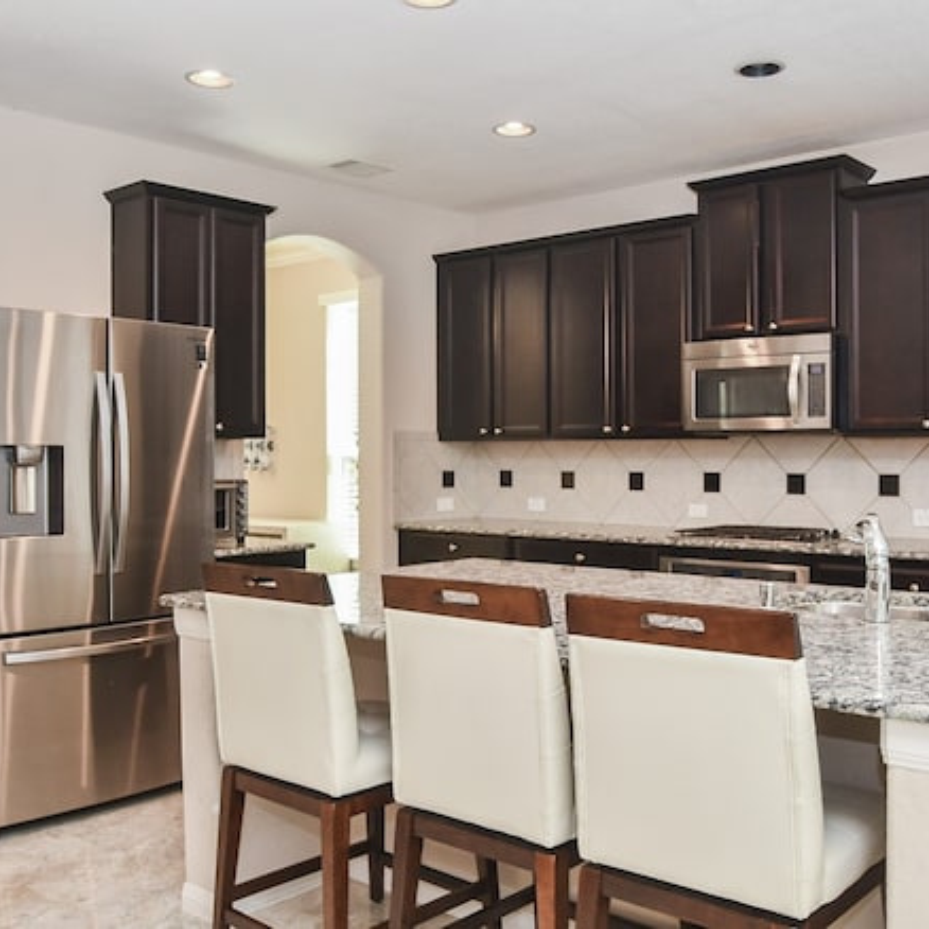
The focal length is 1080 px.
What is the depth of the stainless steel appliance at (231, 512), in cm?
477.0
